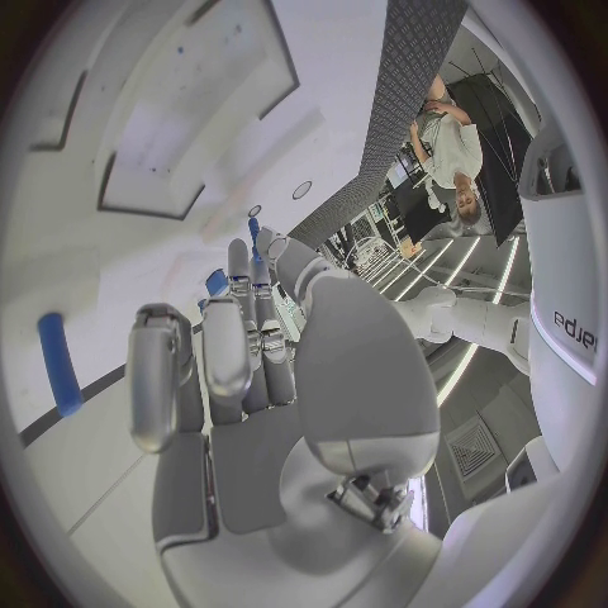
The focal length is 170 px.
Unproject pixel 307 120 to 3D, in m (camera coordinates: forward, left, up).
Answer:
(0.080, -0.006, 0.088)

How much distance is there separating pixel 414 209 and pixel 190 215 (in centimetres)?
310.9

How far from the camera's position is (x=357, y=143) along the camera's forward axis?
0.459 ft

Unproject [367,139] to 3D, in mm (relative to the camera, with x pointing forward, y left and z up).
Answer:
(149, -79, 148)

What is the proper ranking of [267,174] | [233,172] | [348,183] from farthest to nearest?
[348,183] > [267,174] > [233,172]

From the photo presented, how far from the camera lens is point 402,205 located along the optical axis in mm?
2186

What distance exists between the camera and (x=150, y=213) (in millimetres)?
48

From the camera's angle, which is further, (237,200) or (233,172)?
(237,200)

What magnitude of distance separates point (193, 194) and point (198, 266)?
0.099 m

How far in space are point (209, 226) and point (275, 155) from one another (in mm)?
61

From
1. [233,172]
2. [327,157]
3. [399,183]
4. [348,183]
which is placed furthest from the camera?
[399,183]

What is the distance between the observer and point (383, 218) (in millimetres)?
2865

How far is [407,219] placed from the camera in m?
2.282

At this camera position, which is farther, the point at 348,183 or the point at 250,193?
the point at 348,183

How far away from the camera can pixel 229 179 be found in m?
0.084

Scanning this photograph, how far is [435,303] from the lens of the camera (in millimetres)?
348

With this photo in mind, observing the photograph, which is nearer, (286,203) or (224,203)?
(224,203)

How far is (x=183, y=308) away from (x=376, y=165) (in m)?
0.346

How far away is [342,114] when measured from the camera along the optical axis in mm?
90

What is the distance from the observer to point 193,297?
19.5 centimetres

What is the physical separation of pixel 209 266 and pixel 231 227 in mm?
51

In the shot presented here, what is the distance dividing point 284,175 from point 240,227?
52 millimetres

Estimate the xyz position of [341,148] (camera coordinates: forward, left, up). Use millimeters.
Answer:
(130, -40, 115)
